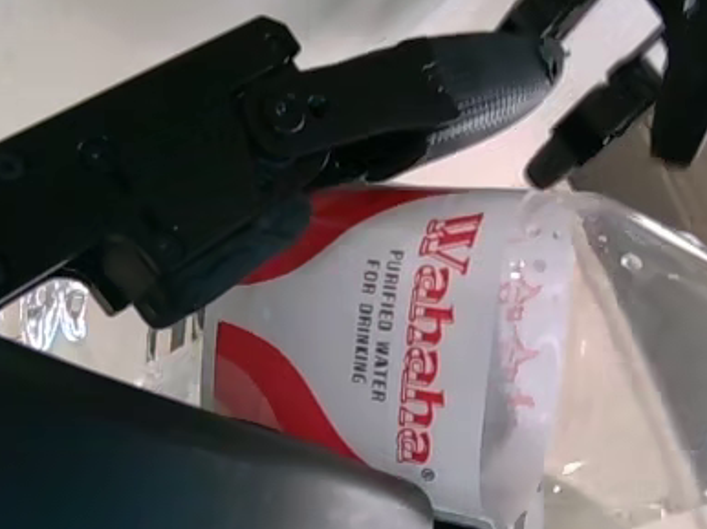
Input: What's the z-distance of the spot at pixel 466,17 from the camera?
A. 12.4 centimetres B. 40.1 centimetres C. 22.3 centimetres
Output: B
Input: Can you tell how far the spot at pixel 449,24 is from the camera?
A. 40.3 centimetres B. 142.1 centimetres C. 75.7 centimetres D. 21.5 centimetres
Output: A
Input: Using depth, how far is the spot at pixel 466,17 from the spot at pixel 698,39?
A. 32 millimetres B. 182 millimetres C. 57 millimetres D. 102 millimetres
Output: B
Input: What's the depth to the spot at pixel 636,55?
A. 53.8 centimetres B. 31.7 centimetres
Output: B
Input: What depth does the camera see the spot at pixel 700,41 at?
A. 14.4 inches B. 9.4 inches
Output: B
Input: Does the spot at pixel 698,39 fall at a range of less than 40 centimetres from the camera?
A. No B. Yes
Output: B
